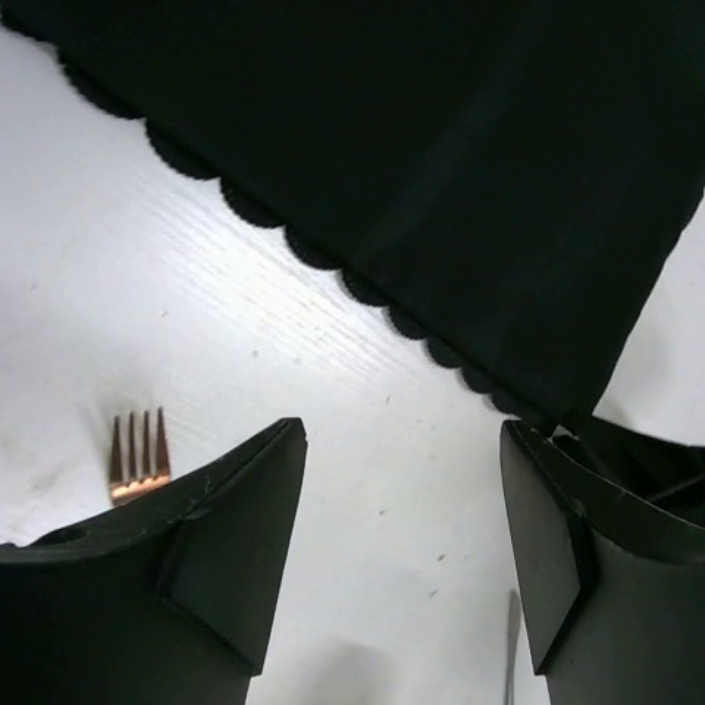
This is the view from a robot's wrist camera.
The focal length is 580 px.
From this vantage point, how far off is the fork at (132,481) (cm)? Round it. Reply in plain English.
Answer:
26 centimeters, roughly.
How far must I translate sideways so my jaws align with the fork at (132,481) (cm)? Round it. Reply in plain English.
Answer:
Roughly 13 centimeters to the left.
